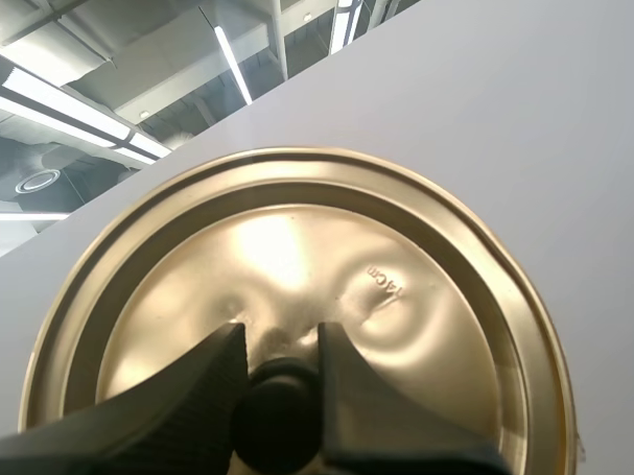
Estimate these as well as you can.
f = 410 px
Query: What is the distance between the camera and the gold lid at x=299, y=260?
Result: It's about 0.133 metres away.
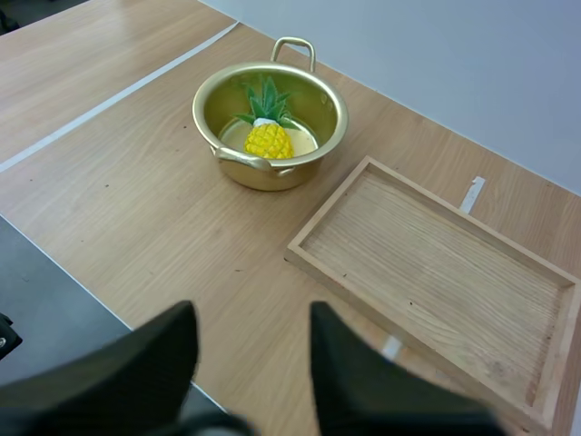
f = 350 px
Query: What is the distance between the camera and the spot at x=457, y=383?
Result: It's about 0.310 metres away.
